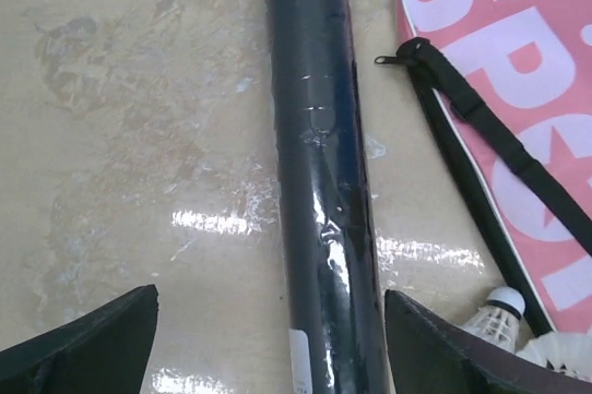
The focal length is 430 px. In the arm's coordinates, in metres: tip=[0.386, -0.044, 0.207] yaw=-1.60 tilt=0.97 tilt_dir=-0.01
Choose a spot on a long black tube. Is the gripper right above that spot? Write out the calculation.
Long black tube: pixel (338, 346)
Going straight down, the gripper lands at: (283, 287)
Offset right in the image ≈ 0.035 m
Offset up in the image ≈ -0.037 m
Image right, in the arm's axes = (cos(yaw), sin(yaw)) = (cos(-1.60), sin(-1.60)) = (-0.029, -1.000)
Image up, in the arm's axes = (-sin(yaw), cos(yaw)) = (1.000, -0.029)
Move = offset right · image right + offset up · image up = 0.035 · (-0.029, -1.000) + (-0.037) · (1.000, -0.029) = (-0.038, -0.034) m
New position = tip + move = (0.386, -0.044) + (-0.038, -0.034) = (0.348, -0.078) m
Distance to move = √((-0.038)² + (-0.034)²) = 0.051 m
Lined up (within 0.02 m)? 0.051 ≥ 0.02, so no
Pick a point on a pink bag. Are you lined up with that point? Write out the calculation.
Pink bag: pixel (537, 33)
Going straight down, the gripper lands at: (283, 287)
Offset right in the image ≈ 0.196 m
Offset up in the image ≈ 0.196 m
Image right, in the arm's axes = (cos(yaw), sin(yaw)) = (cos(-1.60), sin(-1.60)) = (-0.029, -1.000)
Image up, in the arm's axes = (-sin(yaw), cos(yaw)) = (1.000, -0.029)
Move = offset right · image right + offset up · image up = 0.196 · (-0.029, -1.000) + 0.196 · (1.000, -0.029) = (0.190, -0.202) m
New position = tip + move = (0.386, -0.044) + (0.190, -0.202) = (0.576, -0.246) m
Distance to move = √(0.190² + (-0.202)²) = 0.277 m
Lined up (within 0.02 m)? 0.277 ≥ 0.02, so no
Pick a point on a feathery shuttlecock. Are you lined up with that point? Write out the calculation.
Feathery shuttlecock: pixel (576, 355)
Going straight down, the gripper lands at: (283, 287)
Offset right in the image ≈ 0.190 m
Offset up in the image ≈ -0.043 m
Image right, in the arm's axes = (cos(yaw), sin(yaw)) = (cos(-1.60), sin(-1.60)) = (-0.029, -1.000)
Image up, in the arm's axes = (-sin(yaw), cos(yaw)) = (1.000, -0.029)
Move = offset right · image right + offset up · image up = 0.190 · (-0.029, -1.000) + (-0.043) · (1.000, -0.029) = (-0.049, -0.189) m
New position = tip + move = (0.386, -0.044) + (-0.049, -0.189) = (0.337, -0.233) m
Distance to move = √((-0.049)² + (-0.189)²) = 0.195 m
Lined up (within 0.02 m)? 0.195 ≥ 0.02, so no
